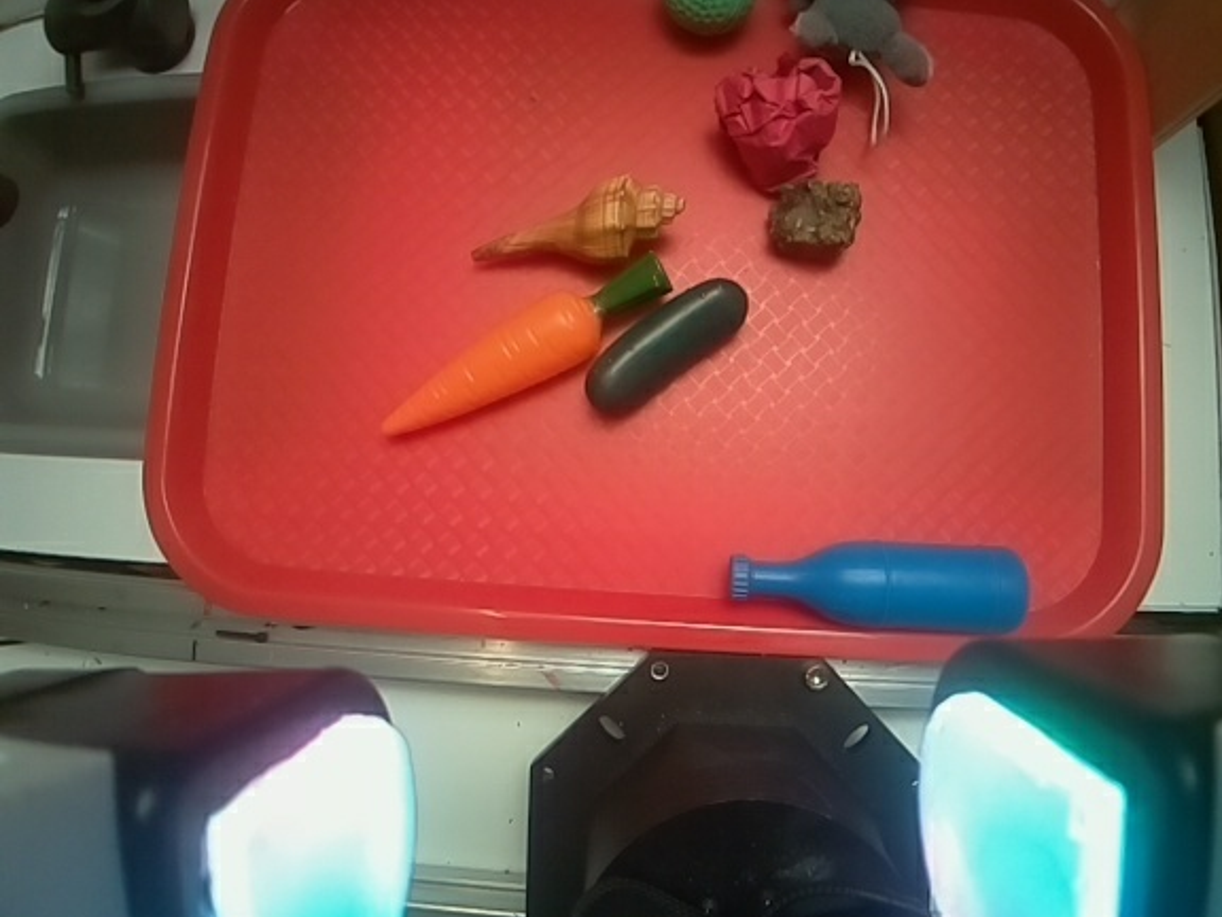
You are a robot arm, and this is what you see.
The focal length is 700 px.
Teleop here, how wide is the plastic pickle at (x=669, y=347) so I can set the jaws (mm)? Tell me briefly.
The plastic pickle at (x=669, y=347) has a width of 27 mm.
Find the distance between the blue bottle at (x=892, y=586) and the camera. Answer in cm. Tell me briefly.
In camera coordinates, the blue bottle at (x=892, y=586) has a depth of 25.5 cm.
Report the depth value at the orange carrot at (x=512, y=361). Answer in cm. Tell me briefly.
Looking through the camera, the orange carrot at (x=512, y=361) is about 26.6 cm away.
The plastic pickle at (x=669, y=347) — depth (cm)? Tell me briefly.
The depth of the plastic pickle at (x=669, y=347) is 26.9 cm.
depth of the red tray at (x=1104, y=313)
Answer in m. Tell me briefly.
Measured from the camera, the red tray at (x=1104, y=313) is 0.286 m away.
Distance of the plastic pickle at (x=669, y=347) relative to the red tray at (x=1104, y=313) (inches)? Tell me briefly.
Going straight from the red tray at (x=1104, y=313) to the plastic pickle at (x=669, y=347) covers 7.3 in.
